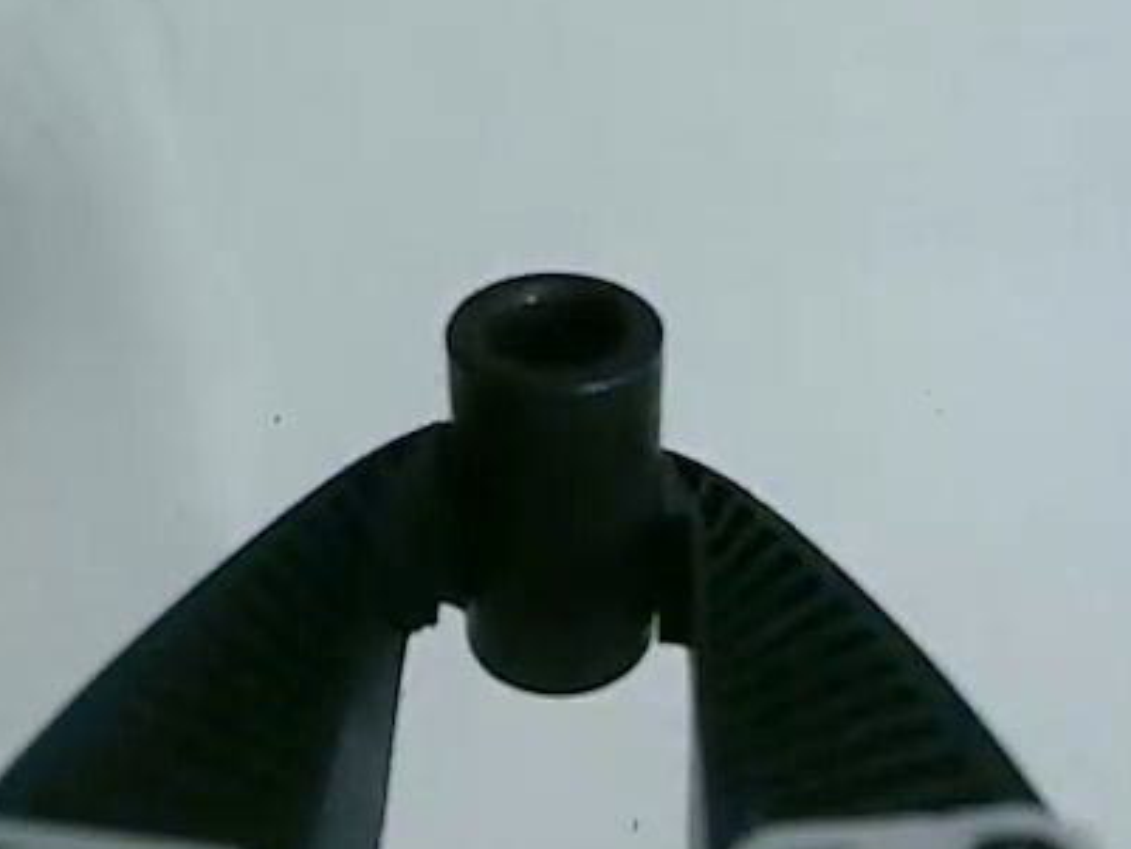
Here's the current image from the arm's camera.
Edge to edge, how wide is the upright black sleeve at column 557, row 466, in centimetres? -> 2.4
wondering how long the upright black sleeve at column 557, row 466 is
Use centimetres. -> 4.4
